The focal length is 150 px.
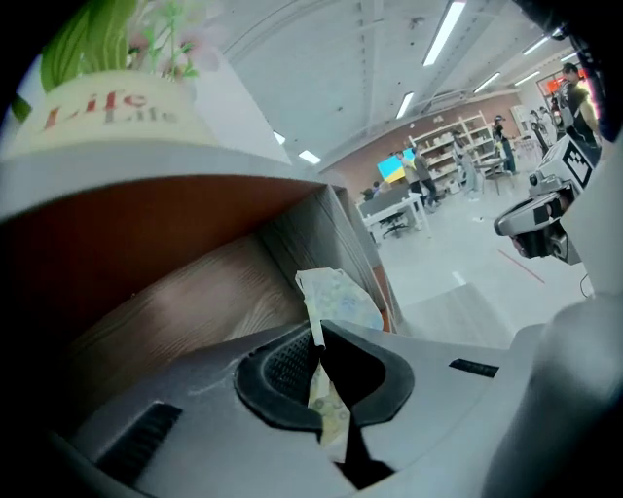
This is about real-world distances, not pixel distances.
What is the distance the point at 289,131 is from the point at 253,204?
3.24 m

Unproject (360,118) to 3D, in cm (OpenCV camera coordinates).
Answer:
(113.2, -325.7, 286.1)

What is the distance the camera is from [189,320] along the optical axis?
4.00 inches

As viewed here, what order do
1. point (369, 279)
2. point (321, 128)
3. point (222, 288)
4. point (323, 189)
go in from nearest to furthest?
point (222, 288) < point (323, 189) < point (369, 279) < point (321, 128)

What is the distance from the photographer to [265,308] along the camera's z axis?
0.602ft

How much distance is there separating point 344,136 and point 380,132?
4.109ft

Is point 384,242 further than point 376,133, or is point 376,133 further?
point 376,133

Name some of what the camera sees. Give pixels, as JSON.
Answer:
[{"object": "pack", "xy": [342, 298]}]

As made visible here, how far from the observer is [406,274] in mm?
1815

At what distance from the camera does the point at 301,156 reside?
3.06m

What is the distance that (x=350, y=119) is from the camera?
2.78 meters

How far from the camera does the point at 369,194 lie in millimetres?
3174

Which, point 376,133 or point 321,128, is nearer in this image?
point 321,128

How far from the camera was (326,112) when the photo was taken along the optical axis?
7.316 ft

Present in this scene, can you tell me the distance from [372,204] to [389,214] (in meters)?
0.33

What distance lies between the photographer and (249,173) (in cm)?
4.8

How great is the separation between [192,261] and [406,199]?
2638 mm

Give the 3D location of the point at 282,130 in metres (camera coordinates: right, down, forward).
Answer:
(-0.594, -2.181, 2.256)
